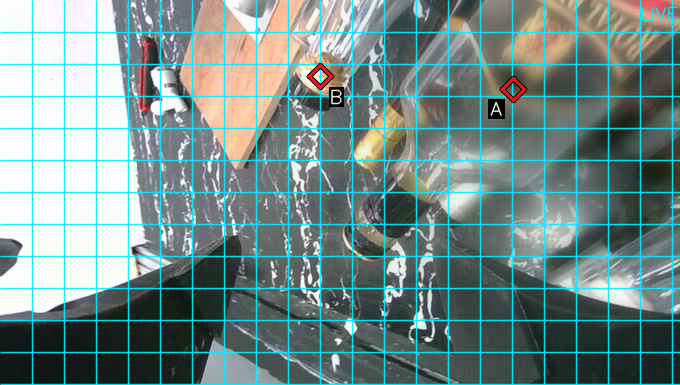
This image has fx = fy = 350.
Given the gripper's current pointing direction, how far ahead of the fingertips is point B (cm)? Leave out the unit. 9.3
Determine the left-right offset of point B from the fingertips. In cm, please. left 0.8
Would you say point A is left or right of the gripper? right
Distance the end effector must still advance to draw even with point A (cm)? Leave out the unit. 2.5
